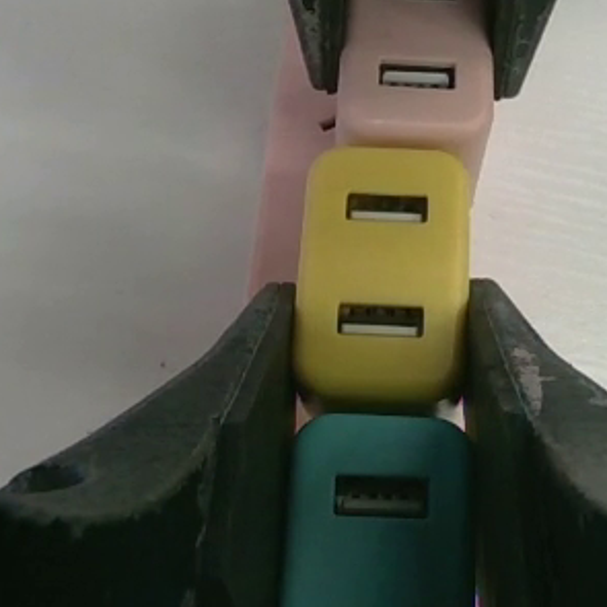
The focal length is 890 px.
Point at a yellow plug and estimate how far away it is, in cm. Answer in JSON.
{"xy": [383, 278], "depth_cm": 13.0}
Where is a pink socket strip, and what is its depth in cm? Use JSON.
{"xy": [414, 66], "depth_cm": 14.5}
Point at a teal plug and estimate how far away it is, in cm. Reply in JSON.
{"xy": [377, 546], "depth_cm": 11.3}
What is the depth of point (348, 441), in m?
0.118
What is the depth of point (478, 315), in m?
0.125
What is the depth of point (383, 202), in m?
0.137
